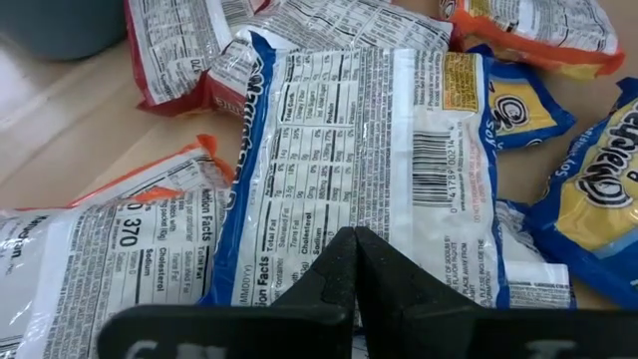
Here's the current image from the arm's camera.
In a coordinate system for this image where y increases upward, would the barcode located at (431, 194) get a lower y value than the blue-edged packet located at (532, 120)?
yes
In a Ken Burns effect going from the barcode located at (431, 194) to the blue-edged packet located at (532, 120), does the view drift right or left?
right
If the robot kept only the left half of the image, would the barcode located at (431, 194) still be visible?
no
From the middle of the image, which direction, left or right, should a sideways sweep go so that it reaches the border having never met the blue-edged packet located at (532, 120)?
left
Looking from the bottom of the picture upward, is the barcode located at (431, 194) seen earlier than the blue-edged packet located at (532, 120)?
yes
